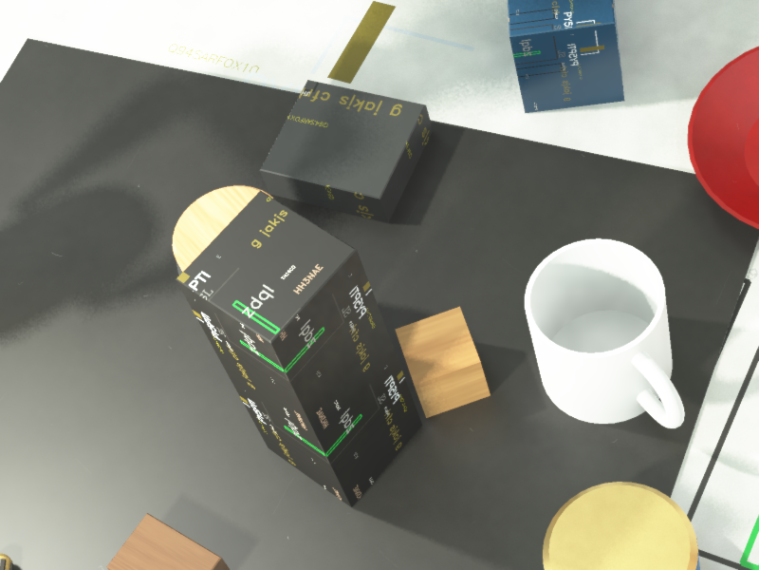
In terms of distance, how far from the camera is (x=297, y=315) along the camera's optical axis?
0.864m

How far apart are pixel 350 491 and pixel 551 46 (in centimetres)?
31.7

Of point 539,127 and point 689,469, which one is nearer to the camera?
point 689,469

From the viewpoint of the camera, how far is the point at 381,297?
1.095 metres

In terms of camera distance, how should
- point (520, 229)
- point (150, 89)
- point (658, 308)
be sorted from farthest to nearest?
point (150, 89), point (520, 229), point (658, 308)

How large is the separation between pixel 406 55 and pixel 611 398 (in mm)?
333

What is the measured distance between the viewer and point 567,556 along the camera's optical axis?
3.075 feet

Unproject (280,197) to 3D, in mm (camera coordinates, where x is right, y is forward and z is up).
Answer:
(-67, 1155, 60)

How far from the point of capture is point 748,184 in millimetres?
1078

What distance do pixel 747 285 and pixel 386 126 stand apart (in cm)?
25.9

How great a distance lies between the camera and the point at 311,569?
100.2 cm

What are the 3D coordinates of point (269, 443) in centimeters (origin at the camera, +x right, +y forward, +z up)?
(-6.7, 103.6, -9.6)

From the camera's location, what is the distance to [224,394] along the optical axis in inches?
42.48

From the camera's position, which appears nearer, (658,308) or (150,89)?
(658,308)

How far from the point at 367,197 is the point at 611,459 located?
23.9 cm

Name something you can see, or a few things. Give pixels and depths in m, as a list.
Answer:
- block (443, 362): 1.011 m
- box (304, 345): 0.883 m

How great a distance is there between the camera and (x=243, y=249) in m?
0.892

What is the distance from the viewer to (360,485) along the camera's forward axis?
1.012 m
